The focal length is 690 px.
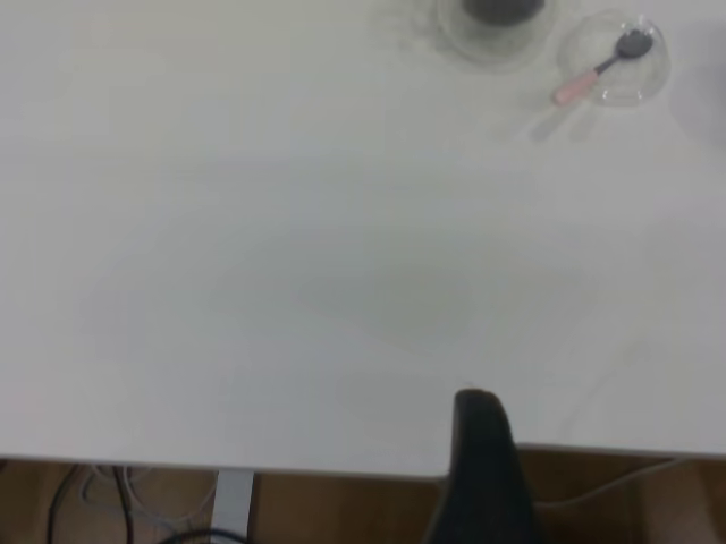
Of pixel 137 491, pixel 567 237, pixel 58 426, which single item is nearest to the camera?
pixel 58 426

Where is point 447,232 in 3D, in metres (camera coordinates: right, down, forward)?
(0.058, -0.036, 0.521)

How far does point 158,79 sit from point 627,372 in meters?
0.428

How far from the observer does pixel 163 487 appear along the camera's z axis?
1235 millimetres

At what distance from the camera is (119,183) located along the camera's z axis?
534 millimetres

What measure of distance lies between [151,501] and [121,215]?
2.793 feet

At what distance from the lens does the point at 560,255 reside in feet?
1.684

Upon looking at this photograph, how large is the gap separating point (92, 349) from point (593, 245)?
0.365m

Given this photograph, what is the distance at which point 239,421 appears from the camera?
1.518 ft

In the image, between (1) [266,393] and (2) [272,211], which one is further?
(2) [272,211]

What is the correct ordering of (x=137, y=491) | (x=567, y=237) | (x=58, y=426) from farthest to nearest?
(x=137, y=491) → (x=567, y=237) → (x=58, y=426)

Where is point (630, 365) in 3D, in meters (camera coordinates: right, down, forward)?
(0.178, 0.059, 0.480)

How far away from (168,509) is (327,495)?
280mm

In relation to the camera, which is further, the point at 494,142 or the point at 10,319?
the point at 494,142

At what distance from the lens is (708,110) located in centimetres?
56.3

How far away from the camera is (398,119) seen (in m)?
0.561

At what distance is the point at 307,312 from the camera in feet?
1.621

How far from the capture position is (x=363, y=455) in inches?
17.90

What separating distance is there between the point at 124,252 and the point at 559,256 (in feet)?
1.048

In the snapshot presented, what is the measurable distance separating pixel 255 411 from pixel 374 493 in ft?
2.587

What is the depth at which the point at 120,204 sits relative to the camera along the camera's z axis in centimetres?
52.7

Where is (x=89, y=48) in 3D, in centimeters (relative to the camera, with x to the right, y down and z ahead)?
(-23.5, -19.4, 58.5)
